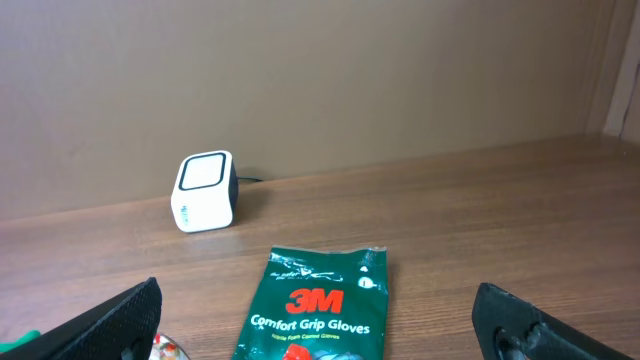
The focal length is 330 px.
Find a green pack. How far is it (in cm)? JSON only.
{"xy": [316, 318], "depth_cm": 29.7}
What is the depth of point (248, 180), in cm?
64.3
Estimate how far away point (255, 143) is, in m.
0.611
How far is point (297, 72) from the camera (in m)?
0.558
